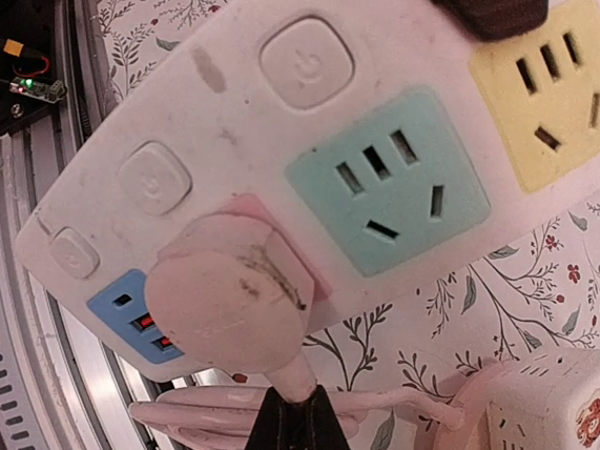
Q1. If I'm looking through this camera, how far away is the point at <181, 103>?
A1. 6.5 centimetres

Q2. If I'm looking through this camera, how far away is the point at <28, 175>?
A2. 21.7 centimetres

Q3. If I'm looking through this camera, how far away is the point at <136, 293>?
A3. 9.6 centimetres

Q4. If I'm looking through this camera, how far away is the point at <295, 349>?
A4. 7.0 centimetres

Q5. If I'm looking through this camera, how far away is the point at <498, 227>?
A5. 7.2 centimetres

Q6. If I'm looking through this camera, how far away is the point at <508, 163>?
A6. 6.4 centimetres

